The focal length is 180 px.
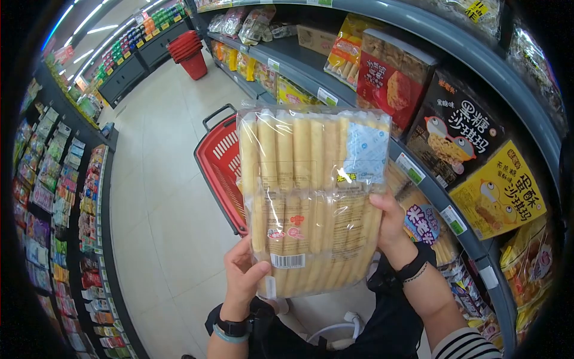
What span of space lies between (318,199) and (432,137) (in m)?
0.26

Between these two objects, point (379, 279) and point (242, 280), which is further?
point (379, 279)

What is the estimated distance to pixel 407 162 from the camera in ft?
1.20

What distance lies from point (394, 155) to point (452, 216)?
20.8 cm

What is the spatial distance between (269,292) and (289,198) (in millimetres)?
156

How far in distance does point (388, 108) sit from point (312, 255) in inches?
12.76

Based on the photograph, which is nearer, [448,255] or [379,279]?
[379,279]

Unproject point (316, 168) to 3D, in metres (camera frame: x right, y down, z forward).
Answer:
(0.026, -0.012, 0.209)

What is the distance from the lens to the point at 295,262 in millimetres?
215

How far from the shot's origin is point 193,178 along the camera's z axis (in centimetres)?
92.5

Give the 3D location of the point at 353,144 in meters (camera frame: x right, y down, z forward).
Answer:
(0.067, -0.039, 0.196)

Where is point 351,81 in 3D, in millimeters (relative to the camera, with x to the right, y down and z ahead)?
(164, -277, 452)

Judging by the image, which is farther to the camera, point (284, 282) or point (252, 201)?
point (284, 282)

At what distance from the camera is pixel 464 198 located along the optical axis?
0.804 feet

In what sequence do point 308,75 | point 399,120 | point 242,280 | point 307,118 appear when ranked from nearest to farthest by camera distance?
point 307,118 < point 242,280 < point 399,120 < point 308,75

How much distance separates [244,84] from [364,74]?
0.93 m

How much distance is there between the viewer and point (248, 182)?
19.7 centimetres

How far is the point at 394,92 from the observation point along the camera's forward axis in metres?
0.29

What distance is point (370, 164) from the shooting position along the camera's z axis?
0.658 ft

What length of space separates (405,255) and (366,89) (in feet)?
1.14

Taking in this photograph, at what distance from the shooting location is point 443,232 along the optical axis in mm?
389

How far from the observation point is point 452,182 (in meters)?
0.27

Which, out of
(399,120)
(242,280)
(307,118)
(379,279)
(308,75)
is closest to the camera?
(307,118)
